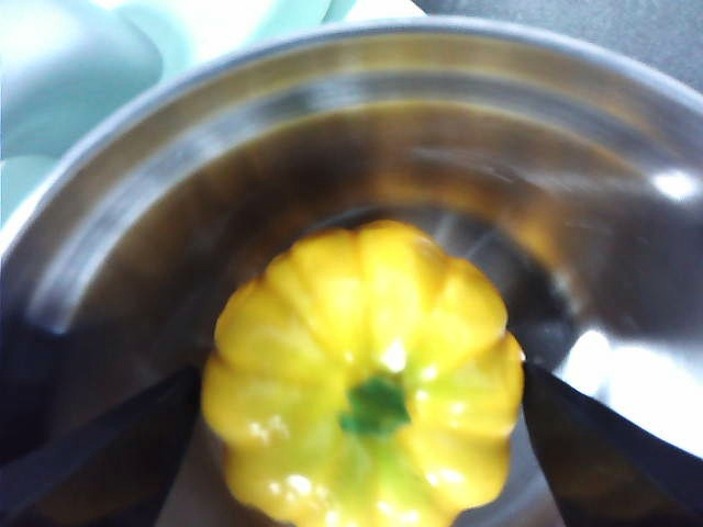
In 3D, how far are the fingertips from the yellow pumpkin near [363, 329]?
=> 29 mm
